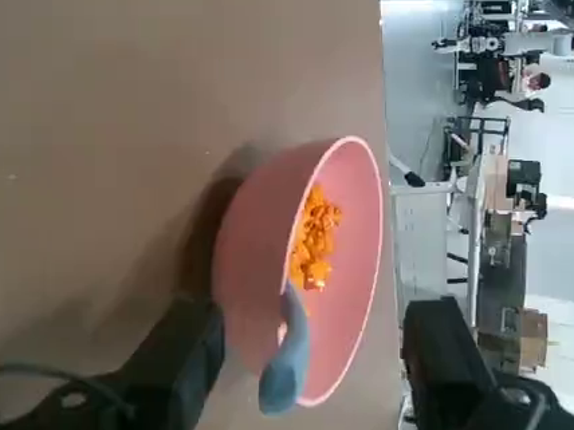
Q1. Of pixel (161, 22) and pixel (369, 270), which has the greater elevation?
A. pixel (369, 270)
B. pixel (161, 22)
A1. A.

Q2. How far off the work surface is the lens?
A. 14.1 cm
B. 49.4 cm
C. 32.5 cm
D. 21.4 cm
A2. A.

